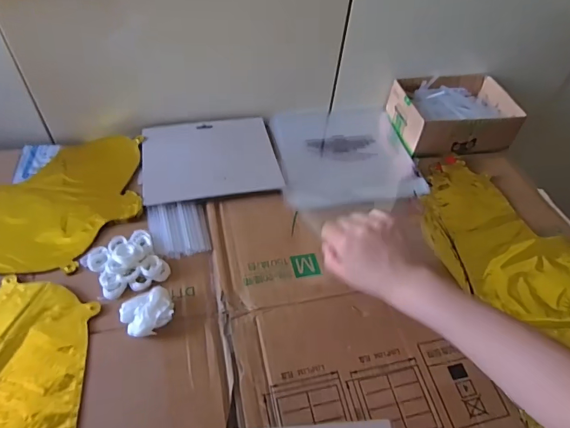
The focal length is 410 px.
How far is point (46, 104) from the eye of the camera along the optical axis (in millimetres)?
586

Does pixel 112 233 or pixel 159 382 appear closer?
pixel 159 382

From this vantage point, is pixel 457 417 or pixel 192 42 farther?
pixel 192 42

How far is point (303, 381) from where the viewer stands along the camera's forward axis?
431 millimetres

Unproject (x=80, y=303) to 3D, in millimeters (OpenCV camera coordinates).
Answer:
(-229, 100, 457)

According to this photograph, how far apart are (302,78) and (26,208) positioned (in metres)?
0.470

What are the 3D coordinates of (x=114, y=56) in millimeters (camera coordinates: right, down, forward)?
(-254, -235, 606)

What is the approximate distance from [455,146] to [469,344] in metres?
0.395

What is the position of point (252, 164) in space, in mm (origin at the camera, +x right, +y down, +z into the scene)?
(-49, -74, 614)

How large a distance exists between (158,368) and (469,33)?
73.0 cm

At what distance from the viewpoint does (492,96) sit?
722 mm

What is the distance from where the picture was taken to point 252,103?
72.8 centimetres

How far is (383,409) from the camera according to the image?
421 mm

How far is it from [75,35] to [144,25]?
0.099 m

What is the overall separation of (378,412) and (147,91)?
22.16 inches

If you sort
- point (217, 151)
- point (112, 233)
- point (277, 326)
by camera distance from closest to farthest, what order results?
point (277, 326) < point (112, 233) < point (217, 151)

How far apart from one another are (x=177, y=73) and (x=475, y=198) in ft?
1.670

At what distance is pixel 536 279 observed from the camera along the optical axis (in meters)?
0.530

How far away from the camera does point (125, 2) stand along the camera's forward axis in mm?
580

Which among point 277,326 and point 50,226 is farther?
point 50,226

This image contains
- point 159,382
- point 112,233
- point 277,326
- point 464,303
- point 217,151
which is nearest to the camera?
point 464,303

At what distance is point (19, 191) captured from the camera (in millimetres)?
559

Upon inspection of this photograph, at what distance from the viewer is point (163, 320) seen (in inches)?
17.18
